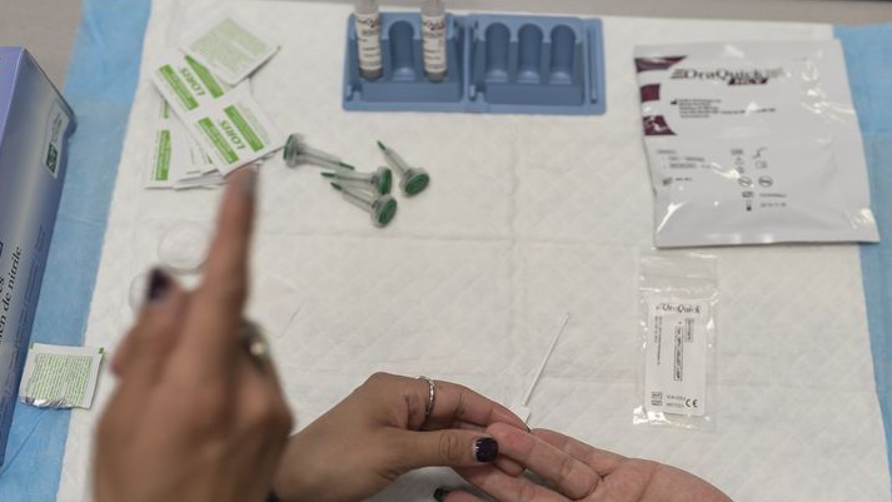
* **the alcohol swab packet at (217, 113) grip opening (cm):** 5
* **the oraquick hcv package at (753, 143) measured width (cm):** 16
* **max dimension of the alcohol swab packet at (217, 113) (cm):** 9
* **the oraquick hcv package at (753, 143) / the alcohol swab packet at (217, 113) distance (cm):** 36
* **depth to the oraquick hcv package at (753, 143) (cm):** 76
